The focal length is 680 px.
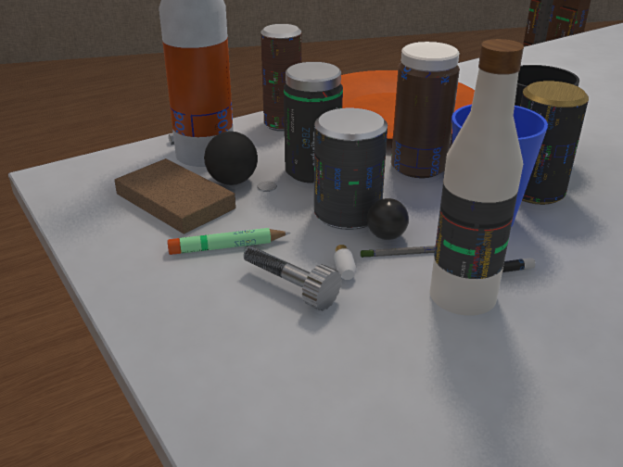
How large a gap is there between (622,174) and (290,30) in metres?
0.445

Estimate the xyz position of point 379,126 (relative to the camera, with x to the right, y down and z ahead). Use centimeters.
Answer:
(6.7, -10.6, 67.7)

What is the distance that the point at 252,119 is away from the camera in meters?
0.965

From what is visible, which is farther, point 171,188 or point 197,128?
point 197,128

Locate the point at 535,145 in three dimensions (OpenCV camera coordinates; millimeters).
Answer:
(214, -84, 658)

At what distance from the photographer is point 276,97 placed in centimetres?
90.2

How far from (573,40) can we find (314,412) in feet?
3.388

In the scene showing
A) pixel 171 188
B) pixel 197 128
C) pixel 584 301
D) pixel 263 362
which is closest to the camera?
pixel 263 362

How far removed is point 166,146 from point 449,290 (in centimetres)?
45.9

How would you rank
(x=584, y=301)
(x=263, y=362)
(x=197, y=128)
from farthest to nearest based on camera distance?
(x=197, y=128), (x=584, y=301), (x=263, y=362)

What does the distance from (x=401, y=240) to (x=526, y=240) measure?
0.417 feet

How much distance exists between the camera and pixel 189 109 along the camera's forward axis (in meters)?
0.802

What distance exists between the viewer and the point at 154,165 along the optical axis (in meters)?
0.800

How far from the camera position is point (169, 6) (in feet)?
2.448

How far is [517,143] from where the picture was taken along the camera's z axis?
53.5 cm

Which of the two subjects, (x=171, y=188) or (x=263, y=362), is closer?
(x=263, y=362)

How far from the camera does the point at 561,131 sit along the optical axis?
0.714m

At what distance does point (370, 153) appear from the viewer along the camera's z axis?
0.673 metres

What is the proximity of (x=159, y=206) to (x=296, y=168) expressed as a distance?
16.9 cm

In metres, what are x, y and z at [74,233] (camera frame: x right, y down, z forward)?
(-0.252, 0.000, 0.712)

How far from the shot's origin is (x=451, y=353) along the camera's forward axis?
1.844 feet

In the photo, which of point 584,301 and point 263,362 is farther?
point 584,301

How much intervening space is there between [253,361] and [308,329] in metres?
0.060
